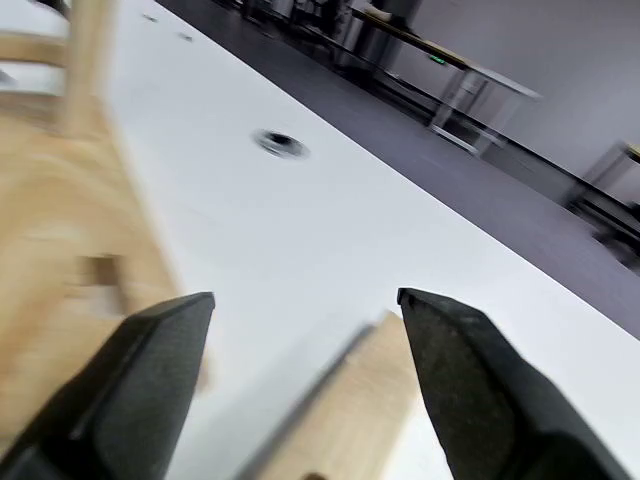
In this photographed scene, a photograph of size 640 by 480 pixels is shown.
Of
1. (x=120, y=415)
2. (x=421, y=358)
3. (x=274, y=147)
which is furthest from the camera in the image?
(x=274, y=147)

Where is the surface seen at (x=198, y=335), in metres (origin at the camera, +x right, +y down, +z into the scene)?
(-0.035, 0.022, 0.090)

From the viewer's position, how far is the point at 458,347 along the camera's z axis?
0.219ft

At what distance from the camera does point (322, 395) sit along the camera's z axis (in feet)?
0.433

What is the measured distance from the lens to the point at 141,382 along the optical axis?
0.202 feet

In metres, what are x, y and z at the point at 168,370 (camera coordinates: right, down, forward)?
(-0.035, 0.025, 0.071)

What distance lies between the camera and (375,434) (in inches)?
4.92

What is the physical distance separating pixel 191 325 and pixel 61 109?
0.761ft

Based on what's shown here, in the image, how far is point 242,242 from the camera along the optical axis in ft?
0.708

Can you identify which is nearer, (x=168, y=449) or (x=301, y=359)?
(x=168, y=449)

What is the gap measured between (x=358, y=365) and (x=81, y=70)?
0.258 metres

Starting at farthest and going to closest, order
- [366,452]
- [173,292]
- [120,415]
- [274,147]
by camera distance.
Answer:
[274,147] → [173,292] → [366,452] → [120,415]

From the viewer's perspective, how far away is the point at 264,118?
0.371 meters

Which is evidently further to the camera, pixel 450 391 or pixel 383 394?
pixel 383 394

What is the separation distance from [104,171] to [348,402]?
216 mm

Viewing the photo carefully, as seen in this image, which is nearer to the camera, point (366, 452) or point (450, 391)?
point (450, 391)

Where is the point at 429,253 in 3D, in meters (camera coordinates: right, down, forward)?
(0.105, -0.008, 0.281)

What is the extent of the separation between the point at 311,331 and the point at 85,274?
12.2cm

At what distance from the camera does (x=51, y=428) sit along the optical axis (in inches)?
1.90

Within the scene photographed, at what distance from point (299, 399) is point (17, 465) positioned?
0.121m

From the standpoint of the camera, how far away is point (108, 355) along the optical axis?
62mm

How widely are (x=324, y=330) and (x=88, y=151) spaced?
0.210 meters

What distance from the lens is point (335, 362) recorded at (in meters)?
0.174
